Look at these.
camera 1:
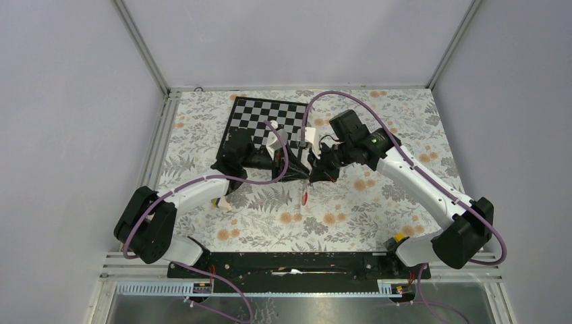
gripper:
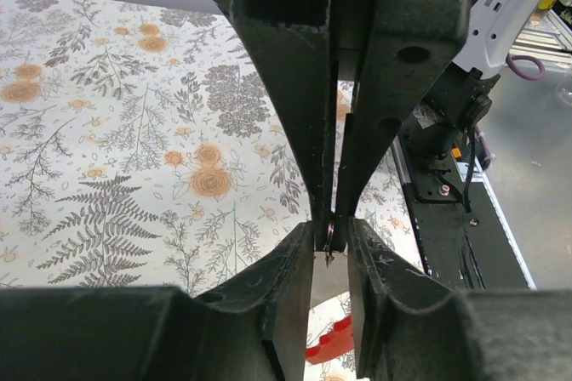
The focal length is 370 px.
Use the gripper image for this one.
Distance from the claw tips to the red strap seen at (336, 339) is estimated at one hundred twenty-two millimetres.
